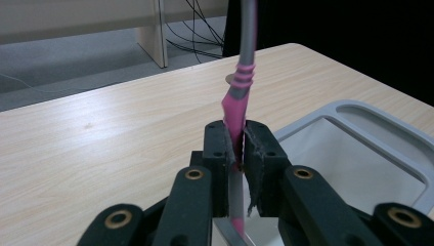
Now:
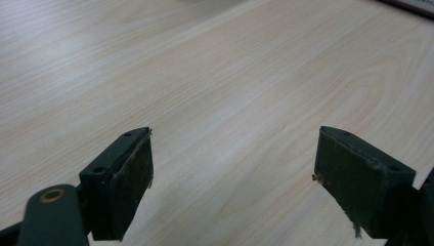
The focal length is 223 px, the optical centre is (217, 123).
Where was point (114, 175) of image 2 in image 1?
on the gripper
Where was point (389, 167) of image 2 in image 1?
on the gripper
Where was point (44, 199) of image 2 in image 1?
on the gripper
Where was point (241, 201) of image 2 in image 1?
out of view
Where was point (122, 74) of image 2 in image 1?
out of view
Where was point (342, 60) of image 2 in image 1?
out of view
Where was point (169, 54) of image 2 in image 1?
out of view
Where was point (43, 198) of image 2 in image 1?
on the gripper
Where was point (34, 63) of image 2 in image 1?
out of view
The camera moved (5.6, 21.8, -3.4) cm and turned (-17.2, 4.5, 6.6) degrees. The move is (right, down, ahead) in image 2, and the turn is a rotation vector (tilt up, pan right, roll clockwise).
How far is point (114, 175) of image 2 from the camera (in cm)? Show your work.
Match in image 1: it moves with the camera, so can't triangulate
Estimated depth ≈ 6.5 cm
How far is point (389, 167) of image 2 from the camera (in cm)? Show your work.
Match in image 1: it moves with the camera, so can't triangulate
Estimated depth ≈ 6.3 cm
